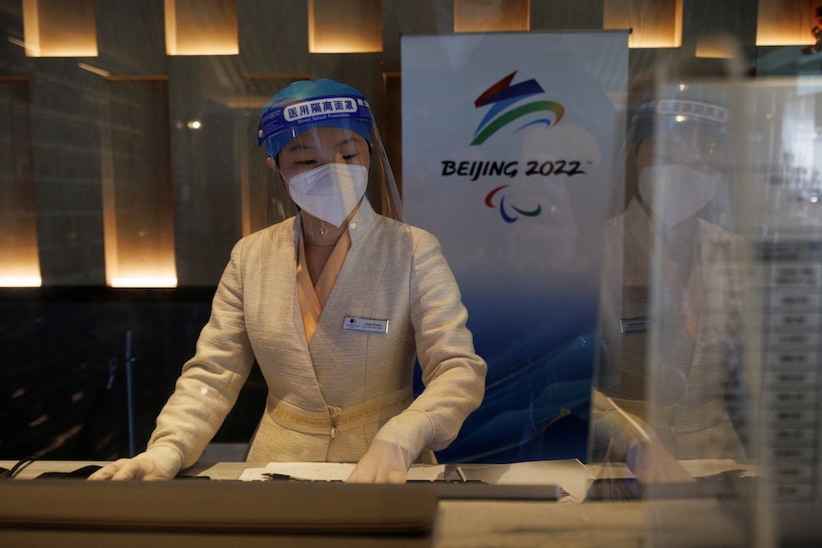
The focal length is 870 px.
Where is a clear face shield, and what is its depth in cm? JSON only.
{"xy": [327, 163], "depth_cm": 154.0}
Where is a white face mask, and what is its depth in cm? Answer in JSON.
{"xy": [329, 191], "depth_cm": 155.9}
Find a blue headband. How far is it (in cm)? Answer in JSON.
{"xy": [313, 112], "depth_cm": 152.8}
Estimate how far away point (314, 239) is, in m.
1.622
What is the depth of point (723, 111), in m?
0.842
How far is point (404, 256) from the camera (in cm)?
158.2
